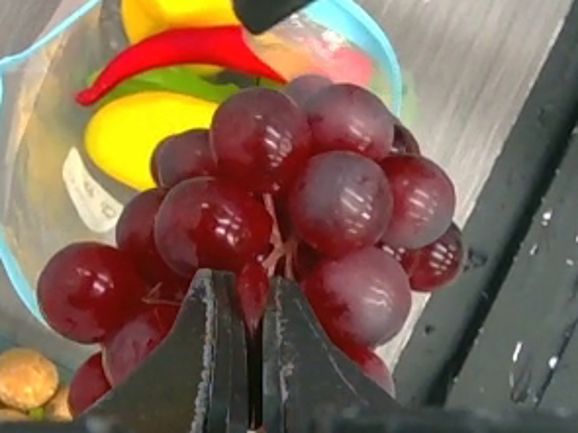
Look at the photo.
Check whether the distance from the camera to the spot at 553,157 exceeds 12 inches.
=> yes
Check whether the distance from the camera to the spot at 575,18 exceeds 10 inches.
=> yes
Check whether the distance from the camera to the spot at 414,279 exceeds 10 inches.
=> no
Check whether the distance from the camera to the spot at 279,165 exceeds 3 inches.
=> yes
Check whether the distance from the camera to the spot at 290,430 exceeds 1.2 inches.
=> yes
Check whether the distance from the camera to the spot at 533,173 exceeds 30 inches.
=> no
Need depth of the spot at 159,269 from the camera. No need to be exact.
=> 6 inches
